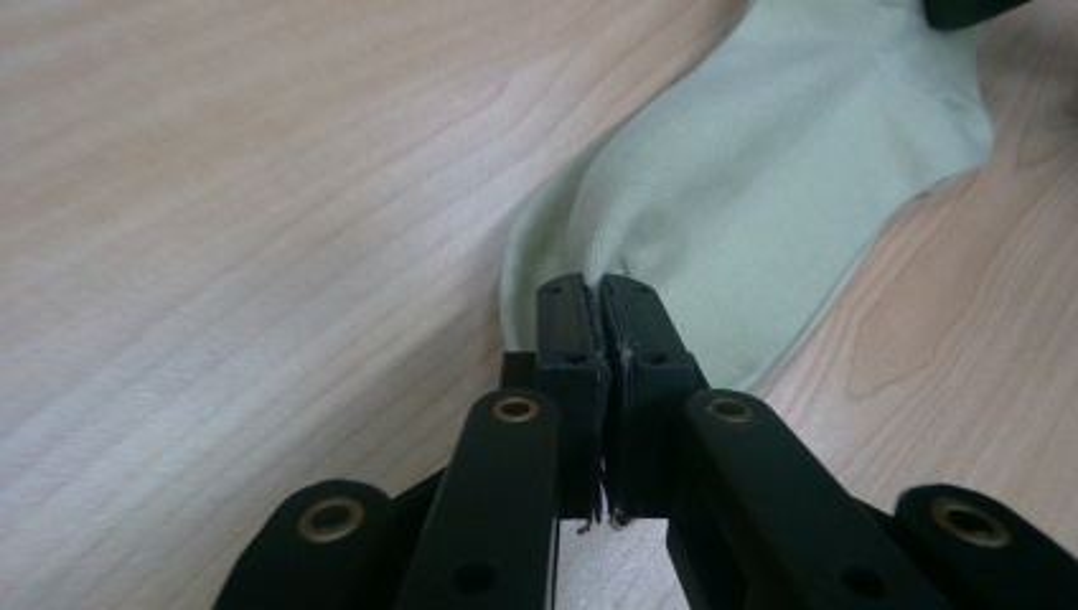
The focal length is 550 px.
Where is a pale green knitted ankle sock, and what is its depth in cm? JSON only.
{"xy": [730, 202], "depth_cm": 14.6}
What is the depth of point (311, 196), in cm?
13.5
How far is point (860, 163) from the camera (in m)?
0.17
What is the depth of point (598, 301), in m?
0.10
